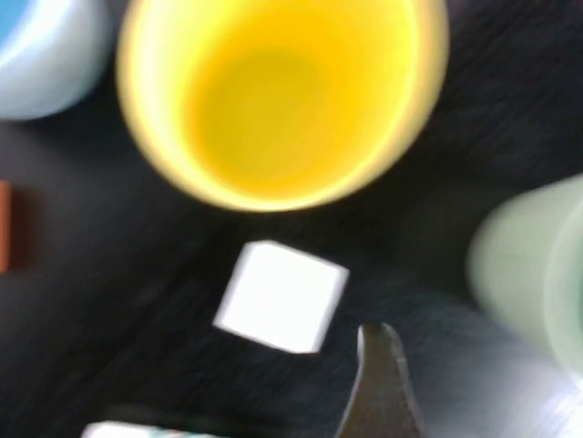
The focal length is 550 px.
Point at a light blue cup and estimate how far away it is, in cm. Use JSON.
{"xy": [56, 41], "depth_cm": 16.7}
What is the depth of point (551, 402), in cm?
23.2
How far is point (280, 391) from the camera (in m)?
0.233
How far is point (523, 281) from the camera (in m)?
0.182
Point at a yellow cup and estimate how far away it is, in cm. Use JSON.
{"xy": [268, 105], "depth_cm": 22.1}
